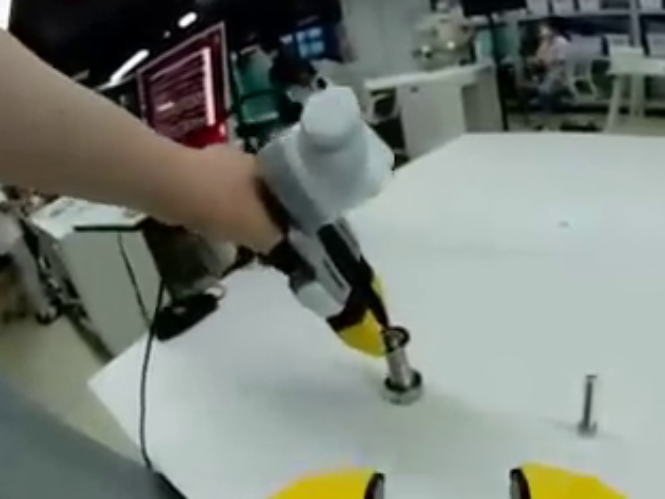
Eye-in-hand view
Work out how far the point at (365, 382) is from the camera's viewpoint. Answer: 0.435 m
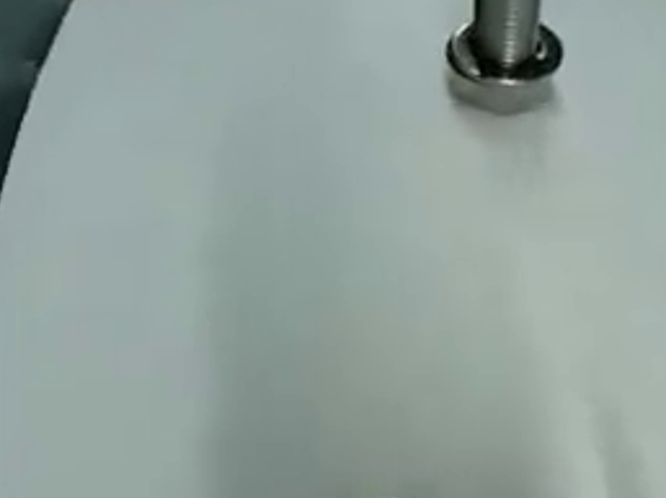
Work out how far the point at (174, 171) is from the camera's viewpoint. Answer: 0.190 m
